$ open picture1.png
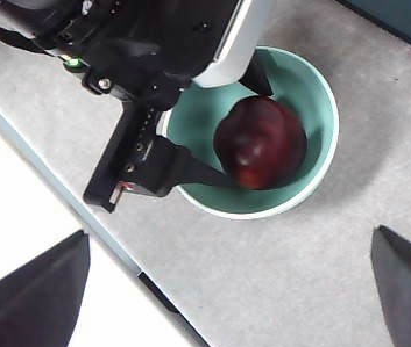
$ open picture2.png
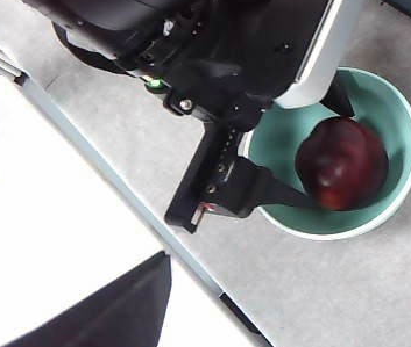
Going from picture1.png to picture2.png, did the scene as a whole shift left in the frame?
no
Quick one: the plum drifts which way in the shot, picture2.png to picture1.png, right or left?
left
